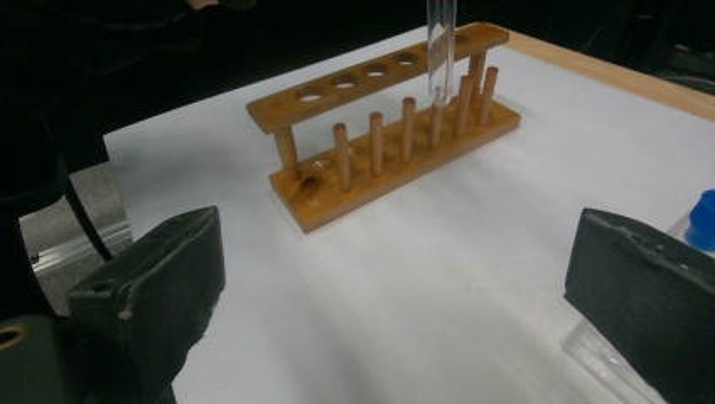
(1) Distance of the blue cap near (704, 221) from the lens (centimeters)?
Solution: 13.0
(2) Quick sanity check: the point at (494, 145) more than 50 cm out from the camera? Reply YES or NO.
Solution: NO.
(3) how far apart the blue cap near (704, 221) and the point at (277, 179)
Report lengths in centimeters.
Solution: 26.6
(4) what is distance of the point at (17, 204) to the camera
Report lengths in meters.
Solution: 0.267
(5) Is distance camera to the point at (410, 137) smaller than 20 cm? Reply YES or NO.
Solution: NO.
